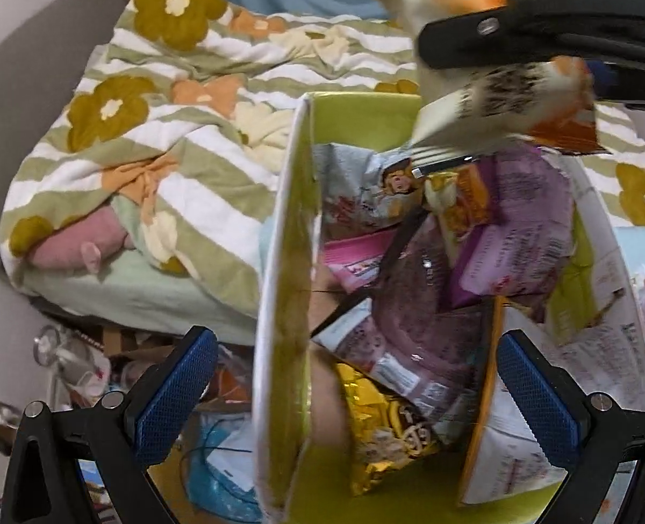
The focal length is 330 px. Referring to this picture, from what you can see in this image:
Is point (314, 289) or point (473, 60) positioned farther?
point (314, 289)

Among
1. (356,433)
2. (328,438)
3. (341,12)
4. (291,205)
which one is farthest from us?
(341,12)

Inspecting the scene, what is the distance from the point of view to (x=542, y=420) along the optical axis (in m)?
0.069

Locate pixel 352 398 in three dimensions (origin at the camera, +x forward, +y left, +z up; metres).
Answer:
(0.192, -0.017, -0.085)

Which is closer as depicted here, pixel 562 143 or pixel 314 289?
pixel 562 143

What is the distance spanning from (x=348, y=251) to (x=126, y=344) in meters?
0.881

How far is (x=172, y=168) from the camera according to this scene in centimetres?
59.7

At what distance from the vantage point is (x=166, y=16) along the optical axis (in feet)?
2.231

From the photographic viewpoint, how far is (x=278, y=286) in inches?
7.09

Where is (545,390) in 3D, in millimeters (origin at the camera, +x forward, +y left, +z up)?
(70, -59, -37)

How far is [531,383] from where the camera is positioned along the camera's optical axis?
7.8cm

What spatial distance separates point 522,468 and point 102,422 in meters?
0.183

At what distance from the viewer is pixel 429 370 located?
0.171 meters

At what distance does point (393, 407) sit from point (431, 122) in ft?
0.531

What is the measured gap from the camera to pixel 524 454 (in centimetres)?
12.7

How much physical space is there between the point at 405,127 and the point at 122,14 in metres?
1.000

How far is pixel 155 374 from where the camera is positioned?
0.083m
